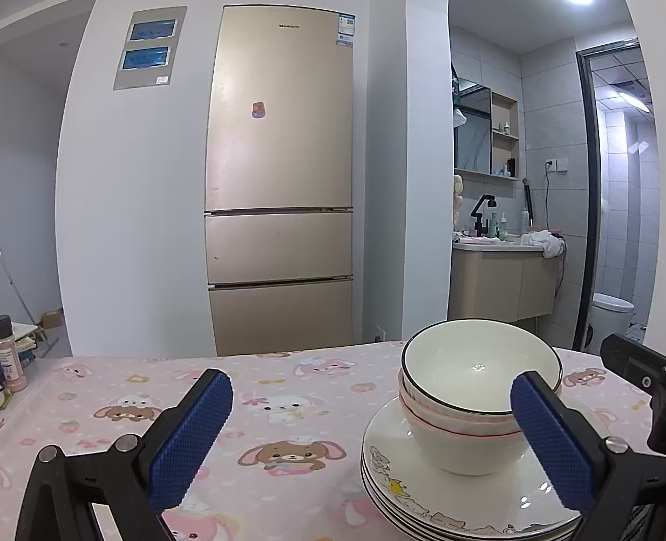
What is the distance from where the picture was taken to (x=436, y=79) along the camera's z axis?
1.264 metres

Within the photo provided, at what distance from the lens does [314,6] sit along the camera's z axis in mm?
1479

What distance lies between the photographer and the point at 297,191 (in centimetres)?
112.1

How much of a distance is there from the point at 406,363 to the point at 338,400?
0.615 feet

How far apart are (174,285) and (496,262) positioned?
5.288 feet

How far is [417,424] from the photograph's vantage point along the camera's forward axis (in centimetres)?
19.3

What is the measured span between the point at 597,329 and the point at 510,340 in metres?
2.378

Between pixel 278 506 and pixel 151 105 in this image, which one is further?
pixel 151 105

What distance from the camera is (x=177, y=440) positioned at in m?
0.069

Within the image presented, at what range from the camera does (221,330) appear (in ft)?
3.680

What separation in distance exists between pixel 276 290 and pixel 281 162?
447 mm

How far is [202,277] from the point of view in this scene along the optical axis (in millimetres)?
1573

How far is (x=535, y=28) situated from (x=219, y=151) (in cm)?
214.6

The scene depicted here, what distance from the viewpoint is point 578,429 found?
5.8cm

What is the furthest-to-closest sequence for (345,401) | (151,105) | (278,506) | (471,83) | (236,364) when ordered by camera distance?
(471,83) > (151,105) > (236,364) > (345,401) > (278,506)

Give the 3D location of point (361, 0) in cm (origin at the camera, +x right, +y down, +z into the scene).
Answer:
(11.9, -165.8, 152.7)

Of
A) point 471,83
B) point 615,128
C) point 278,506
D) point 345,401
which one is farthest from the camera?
point 615,128

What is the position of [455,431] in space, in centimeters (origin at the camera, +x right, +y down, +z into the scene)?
(7.1, 9.6, 17.1)

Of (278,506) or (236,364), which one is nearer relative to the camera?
(278,506)

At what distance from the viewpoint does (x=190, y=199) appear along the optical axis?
1.493m

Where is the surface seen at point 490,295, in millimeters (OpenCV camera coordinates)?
(789, 127, 1528)

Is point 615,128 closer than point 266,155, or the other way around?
point 266,155

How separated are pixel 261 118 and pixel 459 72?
1491mm
